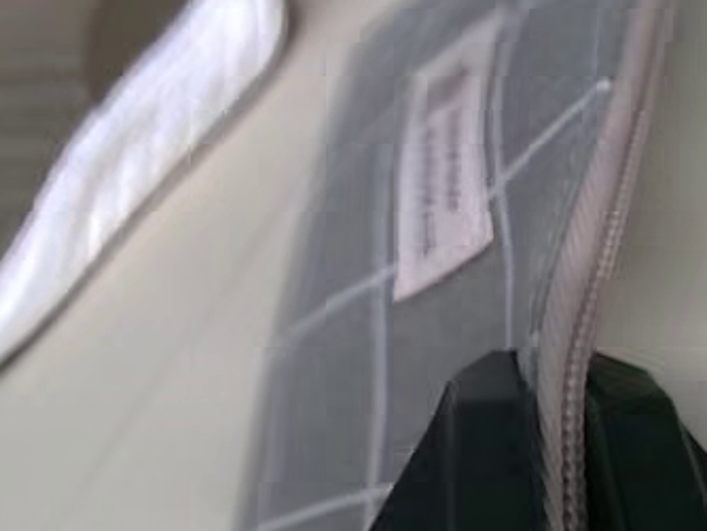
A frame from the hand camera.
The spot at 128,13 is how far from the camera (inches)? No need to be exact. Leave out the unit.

13

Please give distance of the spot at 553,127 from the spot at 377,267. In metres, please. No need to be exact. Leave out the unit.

0.04

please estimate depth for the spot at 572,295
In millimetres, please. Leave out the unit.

81

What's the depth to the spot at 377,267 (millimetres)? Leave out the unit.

146

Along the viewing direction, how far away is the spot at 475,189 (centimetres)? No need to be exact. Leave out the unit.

13

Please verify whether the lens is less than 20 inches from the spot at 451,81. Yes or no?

yes

